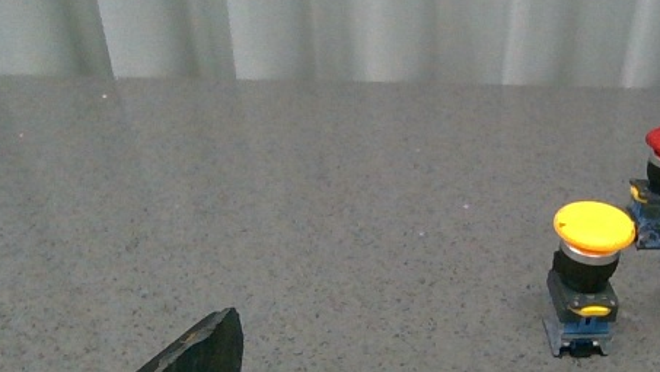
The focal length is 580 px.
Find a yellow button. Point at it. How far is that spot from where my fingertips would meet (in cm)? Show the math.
Where the fingertips would meet: at (470, 322), depth ≈ 10.2 cm
Yellow button: at (592, 226), depth ≈ 27.3 cm
Ahead = object depth - fingertip depth = 27.3 - 10.2 = 17.1 cm
Right of the fingertips ≈ 7.2 cm
Down from the fingertips ≈ -0.9 cm
Total distance = sqrt(ahead^2 + right^2 + down^2) = sqrt(17.1^2 + 7.2^2 + (-0.9)^2) = 18.6 cm
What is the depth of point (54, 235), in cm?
39.7
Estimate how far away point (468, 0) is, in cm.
65.0
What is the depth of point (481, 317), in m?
0.33
